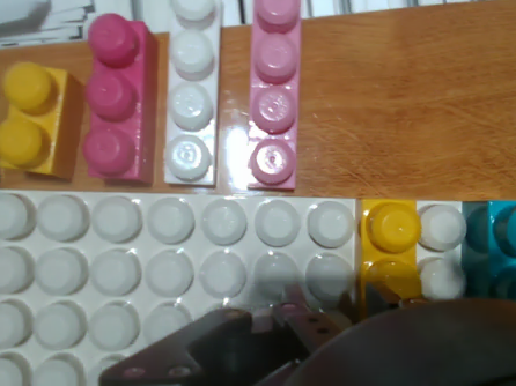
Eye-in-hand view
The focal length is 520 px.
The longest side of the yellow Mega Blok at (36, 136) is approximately 6 centimetres.
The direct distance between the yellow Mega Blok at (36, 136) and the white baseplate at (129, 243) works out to 8 centimetres.
